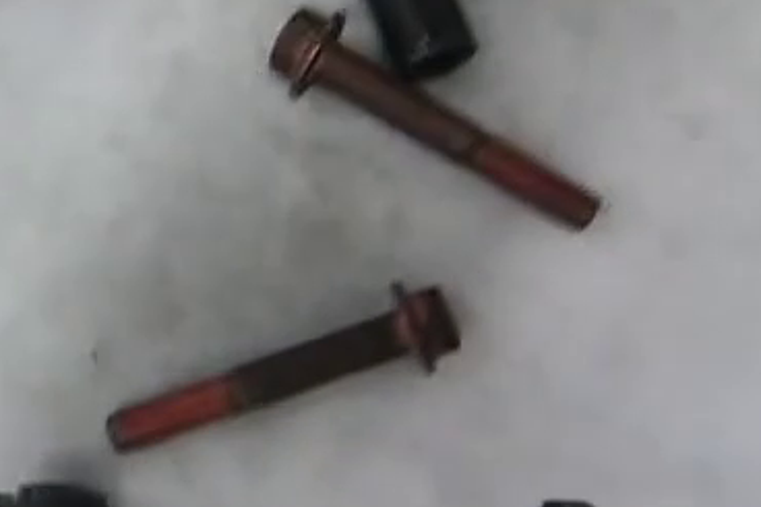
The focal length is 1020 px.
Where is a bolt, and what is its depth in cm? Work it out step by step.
Pixel: (311, 58)
Opposite edges: (281, 30), (521, 200)
Size in the image = √((521 − 281)² + (200 − 30)²) = 294 px
Actual size ≈ 6.1 cm
Distance from the camera = focal length × actual size ÷ size in the image = 1020 × 6.1 ÷ 294 = 21.2 cm
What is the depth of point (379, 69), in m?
0.212
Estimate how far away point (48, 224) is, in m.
0.221
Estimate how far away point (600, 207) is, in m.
0.213
